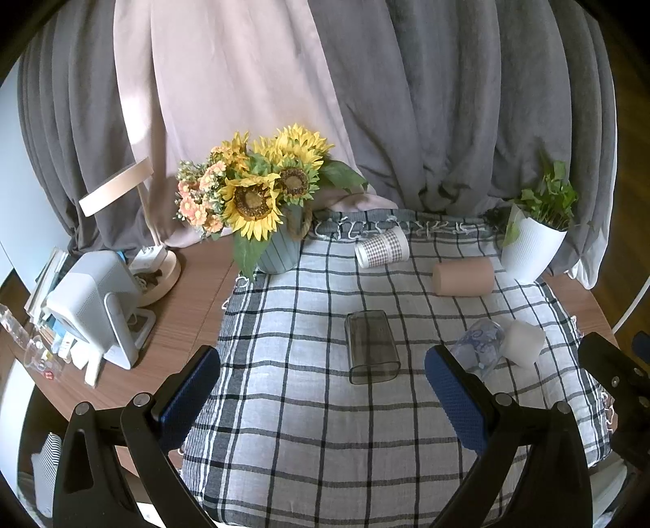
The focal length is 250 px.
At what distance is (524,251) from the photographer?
381 mm

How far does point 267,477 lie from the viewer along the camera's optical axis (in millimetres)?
229

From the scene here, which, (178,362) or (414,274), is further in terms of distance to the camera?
(414,274)

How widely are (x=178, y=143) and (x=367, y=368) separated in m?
0.582

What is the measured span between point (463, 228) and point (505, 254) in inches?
5.33

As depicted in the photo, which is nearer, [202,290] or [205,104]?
[205,104]

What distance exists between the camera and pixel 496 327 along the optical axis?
283 mm

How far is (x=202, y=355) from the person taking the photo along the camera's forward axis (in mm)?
92

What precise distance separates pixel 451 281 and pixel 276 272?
0.335 m

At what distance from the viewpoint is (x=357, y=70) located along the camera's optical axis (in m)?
0.343

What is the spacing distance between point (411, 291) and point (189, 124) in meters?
0.561

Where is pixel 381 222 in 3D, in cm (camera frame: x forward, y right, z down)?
(55.6, 13.6, -12.4)

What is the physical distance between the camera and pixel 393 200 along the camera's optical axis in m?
0.589

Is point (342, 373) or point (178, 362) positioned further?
point (178, 362)

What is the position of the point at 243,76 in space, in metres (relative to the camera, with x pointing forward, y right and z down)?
(0.356, -0.156, -0.394)

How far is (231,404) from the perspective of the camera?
30.7 cm

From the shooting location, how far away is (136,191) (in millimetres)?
591
